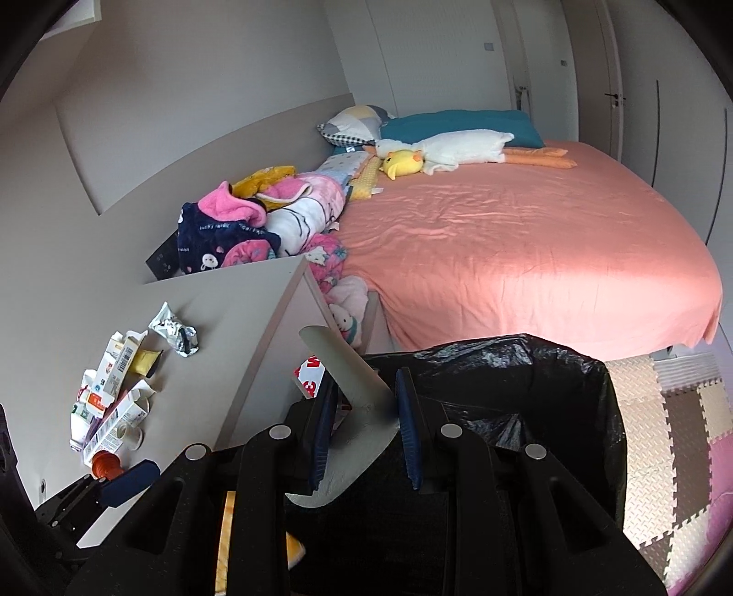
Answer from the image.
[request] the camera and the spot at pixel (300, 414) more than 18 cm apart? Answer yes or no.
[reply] no
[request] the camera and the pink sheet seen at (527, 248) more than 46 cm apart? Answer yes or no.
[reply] yes
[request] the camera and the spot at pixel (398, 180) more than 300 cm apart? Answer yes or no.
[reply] no
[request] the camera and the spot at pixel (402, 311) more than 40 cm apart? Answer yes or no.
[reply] yes
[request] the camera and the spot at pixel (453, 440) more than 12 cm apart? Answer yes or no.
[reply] no
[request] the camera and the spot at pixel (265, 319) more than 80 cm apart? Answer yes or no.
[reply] no
